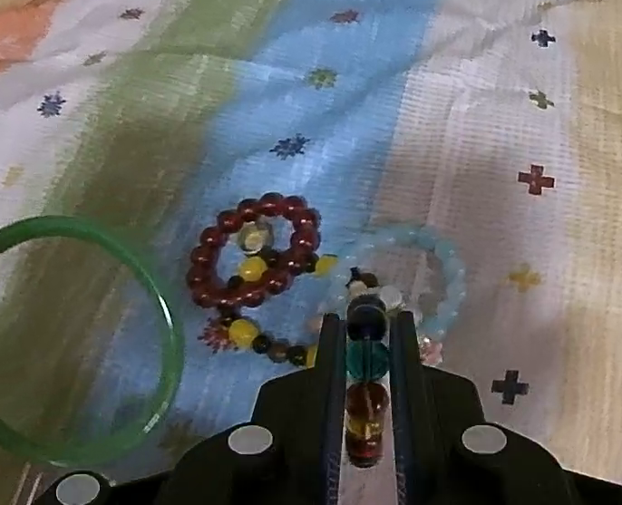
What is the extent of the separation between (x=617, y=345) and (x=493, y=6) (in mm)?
256

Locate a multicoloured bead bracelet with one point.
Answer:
(365, 381)

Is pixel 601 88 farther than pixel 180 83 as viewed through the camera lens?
No

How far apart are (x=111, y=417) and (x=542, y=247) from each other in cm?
23.2

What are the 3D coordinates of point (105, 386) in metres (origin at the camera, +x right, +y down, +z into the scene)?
(-0.106, 0.069, 0.267)

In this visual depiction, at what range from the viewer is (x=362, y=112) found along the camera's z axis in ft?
1.058

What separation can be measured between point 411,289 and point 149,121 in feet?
0.665

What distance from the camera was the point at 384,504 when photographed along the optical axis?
8.85 inches

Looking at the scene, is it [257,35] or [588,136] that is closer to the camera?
[588,136]

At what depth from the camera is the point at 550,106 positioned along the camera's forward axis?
0.302m

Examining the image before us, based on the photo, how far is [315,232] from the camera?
29.0 centimetres

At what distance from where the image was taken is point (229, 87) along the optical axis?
0.353 meters

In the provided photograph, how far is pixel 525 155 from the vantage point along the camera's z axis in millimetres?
289

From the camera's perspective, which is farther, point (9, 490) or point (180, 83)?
point (180, 83)

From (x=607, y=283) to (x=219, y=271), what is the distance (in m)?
0.198

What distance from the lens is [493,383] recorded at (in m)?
0.238

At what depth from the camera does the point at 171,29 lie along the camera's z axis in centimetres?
39.7

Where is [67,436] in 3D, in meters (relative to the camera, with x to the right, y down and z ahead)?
(-0.125, 0.095, 0.254)
